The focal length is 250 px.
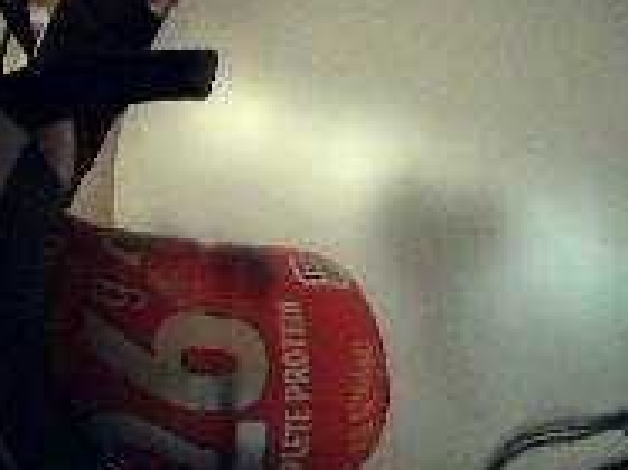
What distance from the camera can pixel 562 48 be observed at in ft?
0.28

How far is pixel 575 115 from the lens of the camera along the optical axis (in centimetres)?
9.0

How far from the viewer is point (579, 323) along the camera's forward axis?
101 millimetres

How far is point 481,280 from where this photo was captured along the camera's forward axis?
0.453 feet

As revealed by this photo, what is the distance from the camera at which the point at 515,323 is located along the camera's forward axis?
12.7cm

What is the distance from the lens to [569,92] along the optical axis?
3.54 inches

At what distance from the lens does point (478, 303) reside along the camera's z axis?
14.0 centimetres
